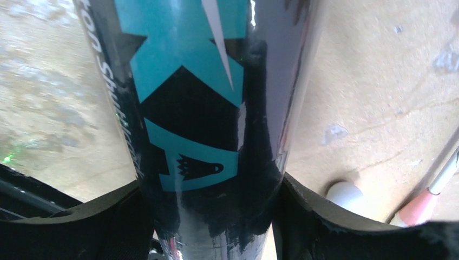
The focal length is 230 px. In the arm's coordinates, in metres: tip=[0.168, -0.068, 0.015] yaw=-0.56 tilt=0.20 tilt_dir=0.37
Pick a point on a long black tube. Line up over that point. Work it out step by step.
Long black tube: at (203, 60)
Going straight down, the gripper lands at: (219, 160)
Offset right in the picture ≈ -0.006 m
Offset up in the picture ≈ 0.092 m
Picture right, in the arm's axes = (cos(yaw), sin(yaw)) = (cos(-0.56), sin(-0.56)) = (0.847, -0.531)
Picture up, in the arm's axes = (-sin(yaw), cos(yaw)) = (0.531, 0.847)
Move = offset right × picture right + offset up × picture up = -0.006 × (0.847, -0.531) + 0.092 × (0.531, 0.847) = (0.044, 0.081) m
Target = tip + move = (0.168, -0.068) + (0.044, 0.081) = (0.212, 0.013) m
Distance to move = √(0.044² + 0.081²) = 0.092 m
Lined up already (within 0.02 m)? 0.092 ≥ 0.02, so no
